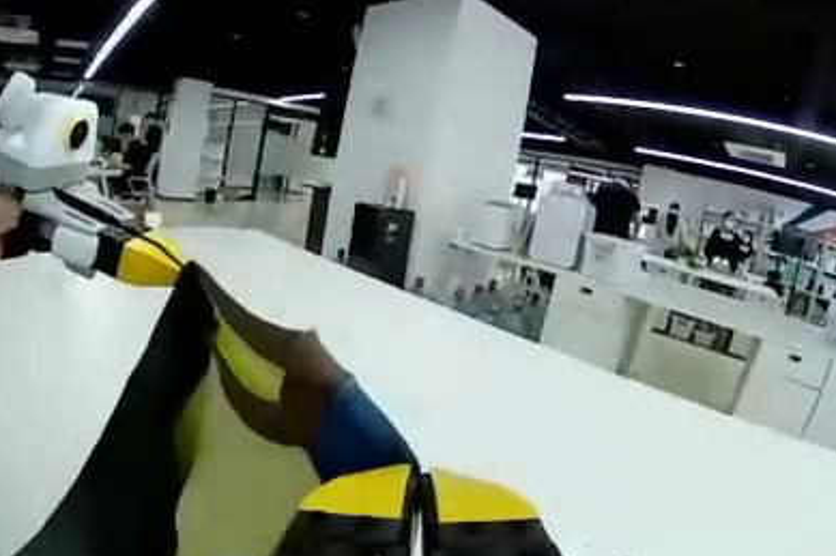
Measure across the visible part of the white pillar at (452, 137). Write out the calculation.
Physical size ≈ 136.9 cm
Endpoints: (344, 116), (517, 151)
Size in the image = √((517 − 344)² + (151 − 116)²) = 177 px
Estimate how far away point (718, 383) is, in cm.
303.4
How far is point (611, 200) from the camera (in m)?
3.993
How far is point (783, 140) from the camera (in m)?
4.084
